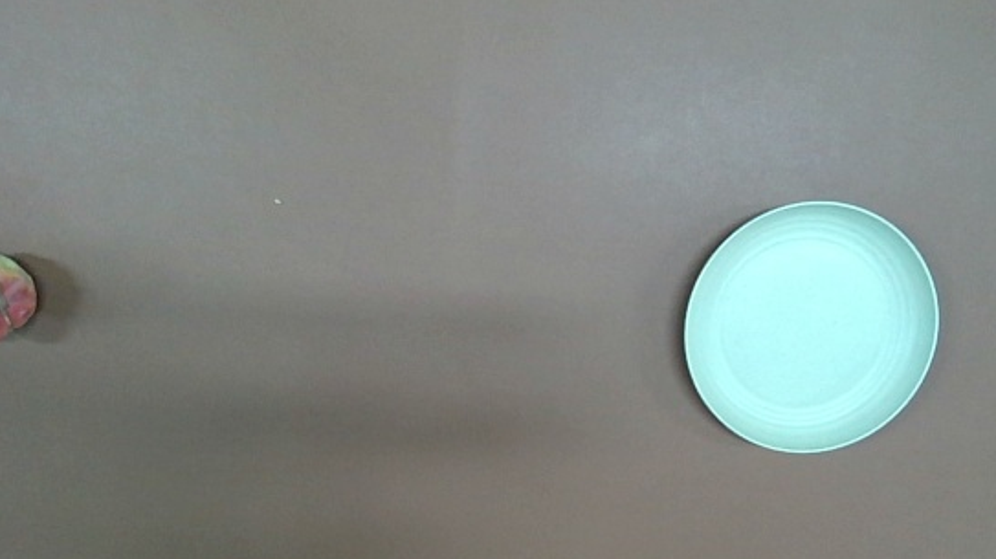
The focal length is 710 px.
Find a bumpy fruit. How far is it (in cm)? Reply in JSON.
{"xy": [11, 295], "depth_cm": 60.9}
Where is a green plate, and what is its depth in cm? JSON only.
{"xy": [809, 327], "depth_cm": 63.7}
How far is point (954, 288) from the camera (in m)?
0.63
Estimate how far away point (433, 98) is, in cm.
59.7
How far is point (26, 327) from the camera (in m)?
0.64
